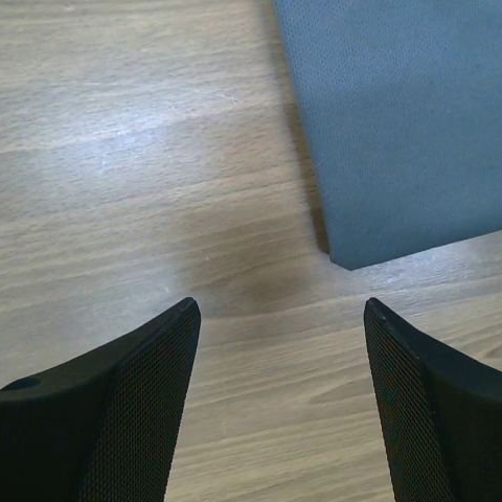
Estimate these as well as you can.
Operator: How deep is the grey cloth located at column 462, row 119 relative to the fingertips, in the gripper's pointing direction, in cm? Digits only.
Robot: 8
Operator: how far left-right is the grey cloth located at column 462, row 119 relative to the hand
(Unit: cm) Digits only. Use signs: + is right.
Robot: +8
